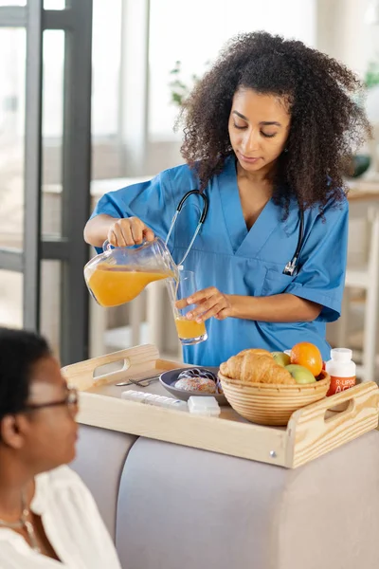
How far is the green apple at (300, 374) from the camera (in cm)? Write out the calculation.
Edges: (285, 366), (316, 381)
Physical size ≈ 6.3 cm
Size in pixels = √((316 - 285)² + (381 - 366)²) = 34 px
Focal length ≈ 1350 px
Distance = focal length × physical size / size in pixels = 1350 × 6.3 / 34 = 250.1 cm
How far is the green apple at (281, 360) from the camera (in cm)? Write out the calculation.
Edges: (273, 357), (290, 357)
Physical size ≈ 3.2 cm
Size in pixels = 290 - 273 = 17 px
Distance = focal length × physical size / size in pixels = 1350 × 3.2 / 17 = 254.1 cm
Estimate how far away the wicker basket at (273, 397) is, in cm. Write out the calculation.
Edges: (221, 389), (329, 389)
Physical size ≈ 19.7 cm
Size in pixels = 329 - 221 = 108 px
Distance = focal length × physical size / size in pixels = 1350 × 19.7 / 108 = 246.2 cm
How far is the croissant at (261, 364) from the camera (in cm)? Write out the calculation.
Edges: (219, 371), (291, 375)
Physical size ≈ 13.2 cm
Size in pixels = √((291 - 219)² + (375 - 371)²) = 72 px
Distance = focal length × physical size / size in pixels = 1350 × 13.2 / 72 = 247.5 cm
